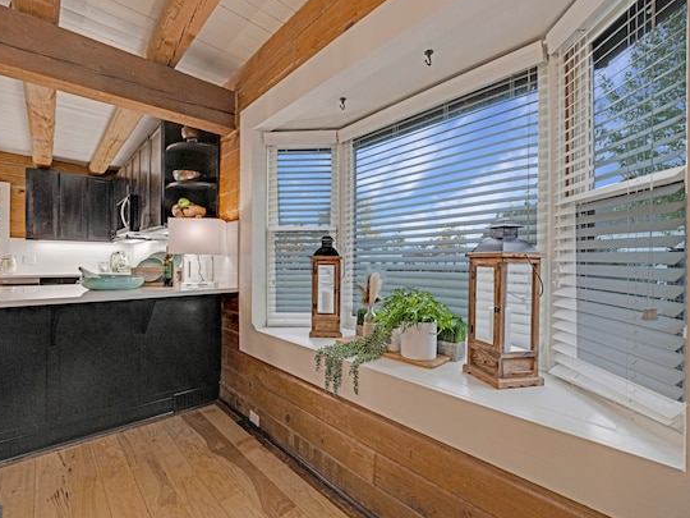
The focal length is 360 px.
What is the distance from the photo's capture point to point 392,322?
1645 mm

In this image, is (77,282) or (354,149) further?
(77,282)

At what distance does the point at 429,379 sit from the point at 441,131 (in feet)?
4.18

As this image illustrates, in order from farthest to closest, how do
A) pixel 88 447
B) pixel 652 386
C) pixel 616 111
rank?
pixel 88 447 → pixel 616 111 → pixel 652 386

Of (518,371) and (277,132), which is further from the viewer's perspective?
(277,132)

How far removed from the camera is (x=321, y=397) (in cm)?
187

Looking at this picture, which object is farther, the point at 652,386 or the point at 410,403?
the point at 410,403

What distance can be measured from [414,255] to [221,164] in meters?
1.84

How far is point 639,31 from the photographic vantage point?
1147 millimetres

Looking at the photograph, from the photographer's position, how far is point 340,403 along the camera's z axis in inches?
69.4

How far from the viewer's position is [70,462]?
1.93 meters

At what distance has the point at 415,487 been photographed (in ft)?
4.61

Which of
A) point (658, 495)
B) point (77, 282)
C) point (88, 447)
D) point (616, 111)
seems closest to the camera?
point (658, 495)

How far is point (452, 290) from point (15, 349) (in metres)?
2.43

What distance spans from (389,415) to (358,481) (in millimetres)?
427

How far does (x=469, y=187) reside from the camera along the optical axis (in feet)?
5.86

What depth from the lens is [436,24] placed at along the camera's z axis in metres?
1.37

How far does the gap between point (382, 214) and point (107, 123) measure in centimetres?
305

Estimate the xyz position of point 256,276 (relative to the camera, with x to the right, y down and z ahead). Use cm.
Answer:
(-61, 12, 241)

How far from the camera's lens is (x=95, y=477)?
1798mm

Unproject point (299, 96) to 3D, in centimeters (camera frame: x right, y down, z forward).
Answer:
(-25, -90, 196)

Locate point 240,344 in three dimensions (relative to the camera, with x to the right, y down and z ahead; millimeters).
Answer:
(-747, 611, 2510)

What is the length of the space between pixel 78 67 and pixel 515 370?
2708 millimetres
